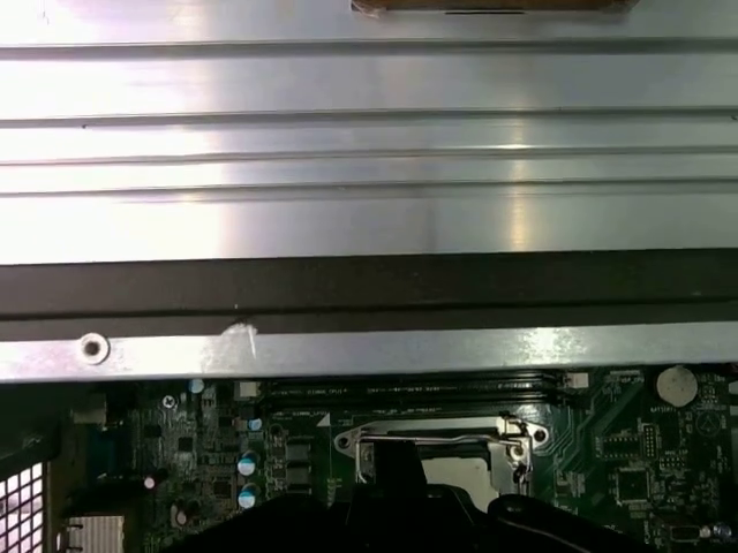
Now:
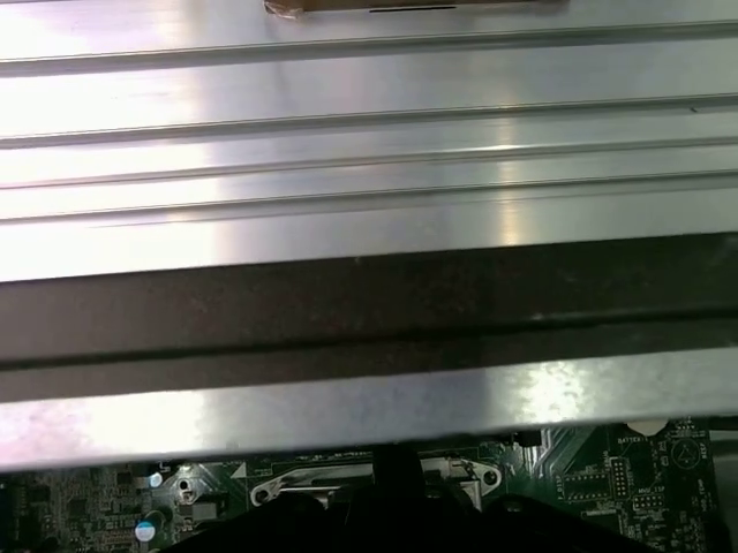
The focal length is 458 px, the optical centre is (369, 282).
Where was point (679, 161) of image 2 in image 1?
[719, 166]
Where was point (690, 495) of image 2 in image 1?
[709, 459]
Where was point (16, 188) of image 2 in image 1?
[122, 162]
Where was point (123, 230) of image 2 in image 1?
[217, 205]
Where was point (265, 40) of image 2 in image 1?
[350, 36]
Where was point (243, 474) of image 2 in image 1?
[328, 423]
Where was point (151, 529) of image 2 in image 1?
[252, 465]
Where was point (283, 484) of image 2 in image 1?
[362, 433]
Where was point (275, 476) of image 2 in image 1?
[355, 426]
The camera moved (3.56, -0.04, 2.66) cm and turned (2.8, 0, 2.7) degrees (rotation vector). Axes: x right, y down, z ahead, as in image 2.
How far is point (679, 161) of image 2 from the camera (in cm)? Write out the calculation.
Match in image 1: (719, 166)
Lens distortion: small
With the camera's turn undone = (719, 166) rotated by (-2.8, 0, -2.7) degrees = (710, 173)
Parallax in x = 710 - 679 = 31 px
Pixels from centre = 710 - 369 = 341 px
Depth = (focal length * move right - pixels from centre * move ahead) / parallax = (458 * 3.56 - 341 * 2.66) / 31 = (1630.48 - 907.06) / 31 = 723.42 / 31 = 23.3 cm
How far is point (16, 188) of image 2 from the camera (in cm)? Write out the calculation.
Match in image 1: (122, 162)
Lens distortion: small
With the camera's turn undone = (122, 162) rotated by (-2.8, 0, -2.7) degrees = (120, 197)
Parallax in x = 120 - 16 = 104 px
Pixels from centre = 120 - 369 = -249 px
Depth = (focal length * move right - pixels from centre * move ahead) / parallax = (458 * 3.56 - (-249) * 2.66) / 104 = (1630.48 - (-662.34)) / 104 = 2292.82 / 104 = 22.0 cm
